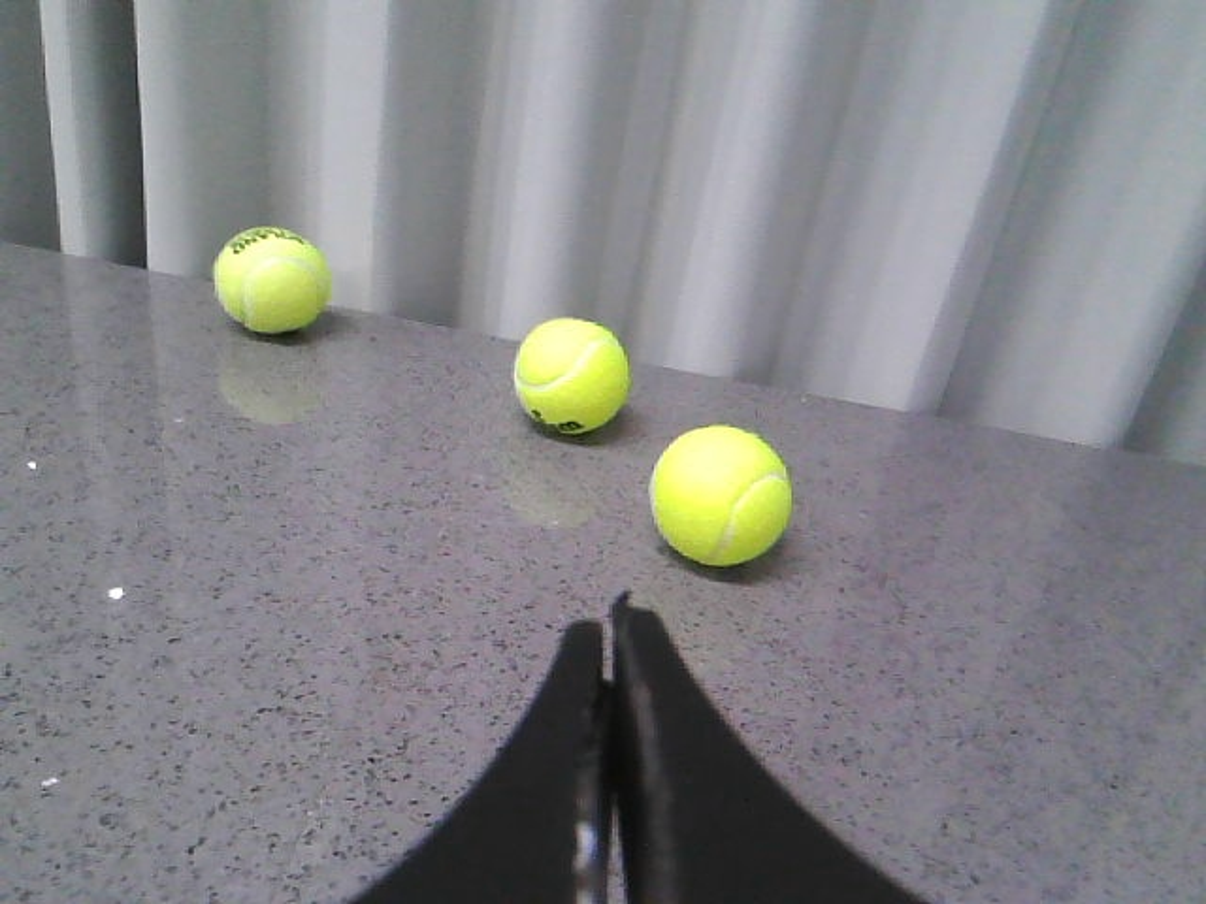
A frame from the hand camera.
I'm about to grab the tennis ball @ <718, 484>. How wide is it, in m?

0.064 metres

